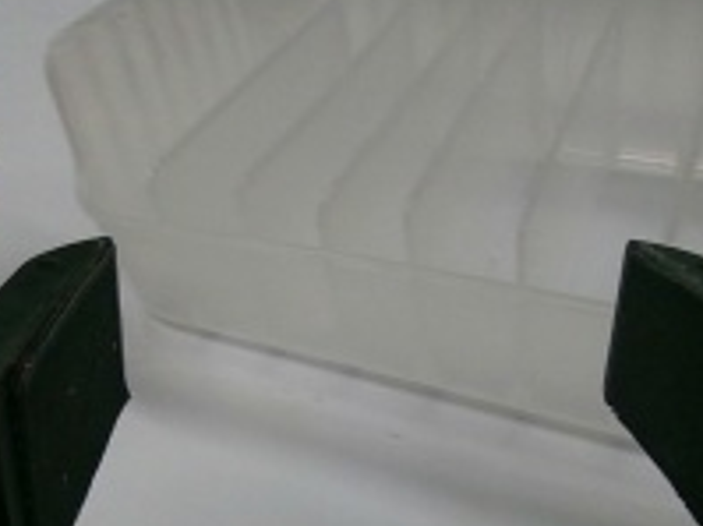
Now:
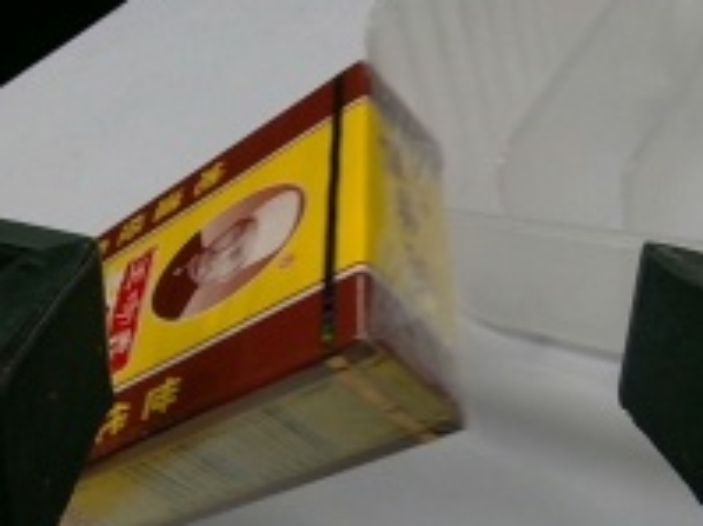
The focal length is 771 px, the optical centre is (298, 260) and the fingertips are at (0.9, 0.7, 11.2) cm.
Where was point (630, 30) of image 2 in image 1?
[299, 73]
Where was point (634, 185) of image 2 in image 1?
[252, 196]
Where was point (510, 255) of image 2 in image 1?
[167, 256]
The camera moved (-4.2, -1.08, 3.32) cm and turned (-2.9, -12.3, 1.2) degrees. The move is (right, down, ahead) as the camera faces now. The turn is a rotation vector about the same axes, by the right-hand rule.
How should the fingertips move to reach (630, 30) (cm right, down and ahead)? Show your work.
Match in image 1: (299, 73)
Lens distortion: small
With the camera's turn undone = (299, 73) rotated by (2.9, 12.3, -1.2) degrees = (464, 24)
Disparity in x = 464 − 630 = -166 px
Pixels from centre = 464 − 298 = 166 px
Depth = (focal length × move right − pixels from centre × move ahead) ÷ disparity = (771 × (-4.2) − 166 × 3.32) ÷ (-166) = (-3238.2 − 551.12) ÷ (-166) = -3789.32 ÷ (-166) = 22.8 cm
Right of the camera = (x − centre x) × depth ÷ focal length = (630 − 298) × 22.8 ÷ 771 = 9.8 cm
Down from the camera = (y − centre y) × depth ÷ focal length = (30 − 260) × 22.8 ÷ 771 = -6.8 cm
From the fingertips = (right, down, depth) − fingertips = (9.8, -6.8, 22.8) − (0.9, 0.7, 11.2) = (8.9, -7.5, 11.6) cm
Would closing now pinch that exact spot? no
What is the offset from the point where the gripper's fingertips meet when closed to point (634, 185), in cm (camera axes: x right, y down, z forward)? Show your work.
Match in image 1: (252, 196)
Lens distortion: small
With the camera's turn undone = (252, 196) rotated by (2.9, 12.3, -1.2) degrees = (417, 155)
Disparity in x = 417 − 634 = -217 px
Pixels from centre = 417 − 298 = 119 px
Depth = (focal length × move right − pixels from centre × move ahead) ÷ disparity = (771 × (-4.2) − 119 × 3.32) ÷ (-217) = (-3238.2 − 395.08) ÷ (-217) = -3633.28 ÷ (-217) = 16.7 cm
Right of the camera = (x − centre x) × depth ÷ focal length = (634 − 298) × 16.7 ÷ 771 = 7.3 cm
Down from the camera = (y − centre y) × depth ÷ focal length = (185 − 260) × 16.7 ÷ 771 = -1.6 cm
From the fingertips = (right, down, depth) − fingertips = (7.3, -1.6, 16.7) − (0.9, 0.7, 11.2) = (6.4, -2.3, 5.5) cm
Would closing now pinch that exact spot? no
